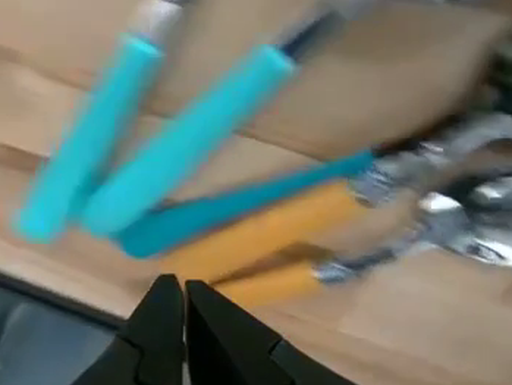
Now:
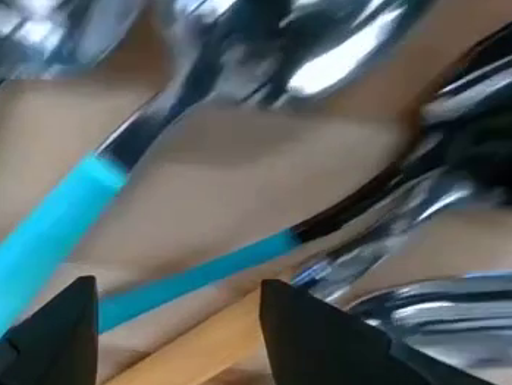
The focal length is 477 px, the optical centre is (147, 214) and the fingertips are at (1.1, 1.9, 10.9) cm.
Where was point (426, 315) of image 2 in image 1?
[509, 193]
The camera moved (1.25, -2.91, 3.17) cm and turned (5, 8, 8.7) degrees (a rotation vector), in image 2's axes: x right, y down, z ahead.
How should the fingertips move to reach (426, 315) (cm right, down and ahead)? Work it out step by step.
Match in image 1: (509, 193)
Lens distortion: small
Without the rotation = (509, 193) rotated by (-5, -8, -8.7) degrees = (409, 190)
Disparity in y = 190 - 315 = -125 px
Pixels from centre = 190 - 214 = -24 px
Depth = (focal length * move down - pixels from centre * move ahead) / disparity = (477 * (-2.91) - (-24) * 3.17) / (-125) = (-1388.07 - (-76.08)) / (-125) = -1311.99 / (-125) = 10.5 cm
Right of the camera = (x - centre x) * depth / focal length = (426 - 147) * 10.5 / 477 = 6.1 cm
Down from the camera = (y - centre y) * depth / focal length = (315 - 214) * 10.5 / 477 = 2.2 cm
From the fingertips = (right, down, depth) - fingertips = (6.1, 2.2, 10.5) - (1.1, 1.9, 10.9) = (5.0, 0.3, -0.4) cm
If I closed now, would that point be between the fingertips? no
